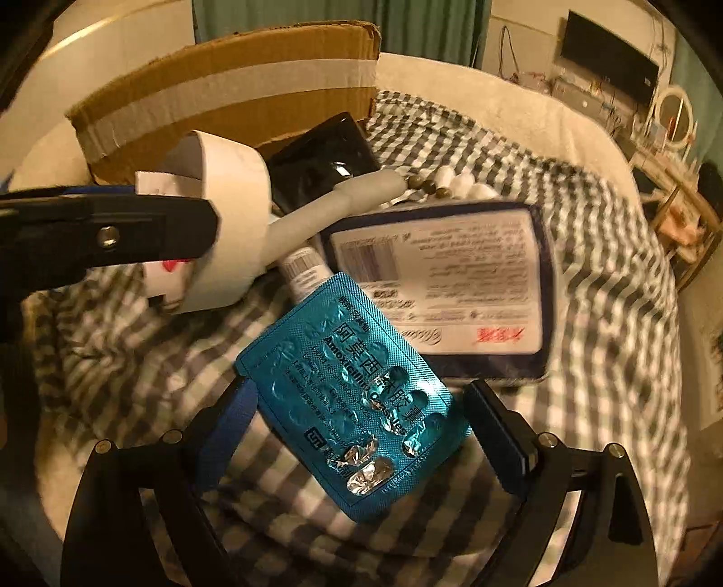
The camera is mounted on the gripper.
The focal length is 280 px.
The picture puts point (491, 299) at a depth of 11.8cm.
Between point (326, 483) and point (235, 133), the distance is 24.8cm.
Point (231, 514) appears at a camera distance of 8.5cm.
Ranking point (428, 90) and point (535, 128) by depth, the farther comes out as point (428, 90).
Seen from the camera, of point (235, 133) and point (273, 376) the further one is point (235, 133).
